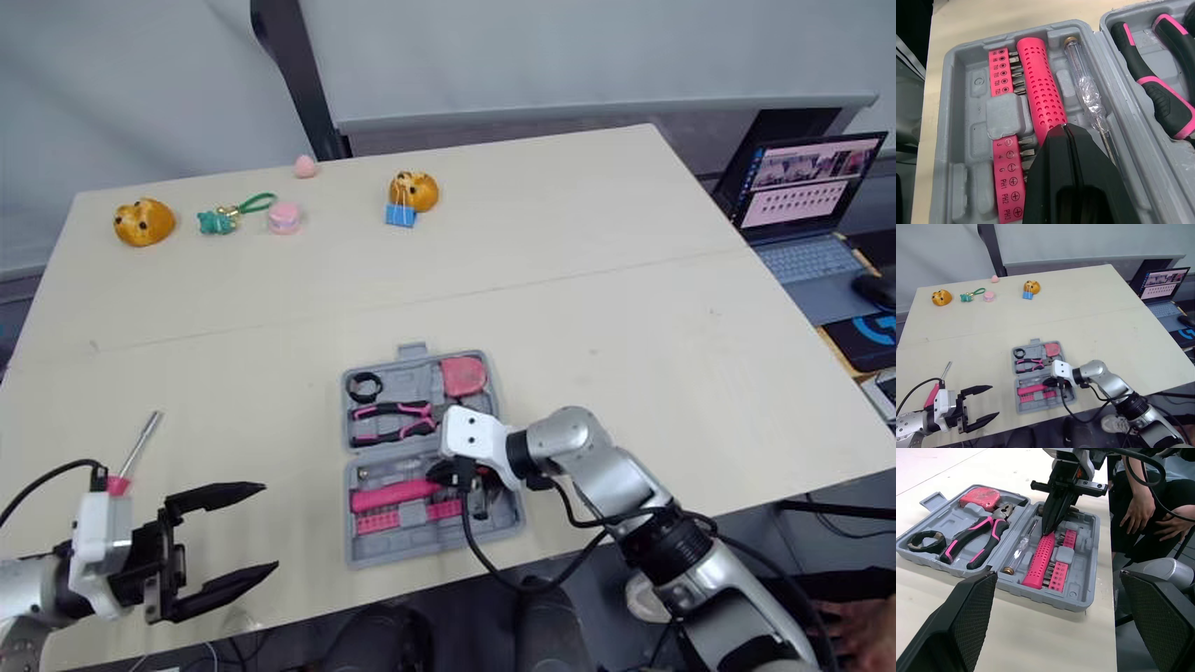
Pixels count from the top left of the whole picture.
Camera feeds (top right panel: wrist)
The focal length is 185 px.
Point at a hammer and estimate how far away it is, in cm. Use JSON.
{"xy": [1036, 88], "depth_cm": 12.7}
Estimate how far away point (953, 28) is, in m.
0.20
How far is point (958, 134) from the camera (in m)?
0.13
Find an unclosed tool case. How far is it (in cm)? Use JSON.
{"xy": [956, 65], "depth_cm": 15.1}
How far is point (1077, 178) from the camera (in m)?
0.06
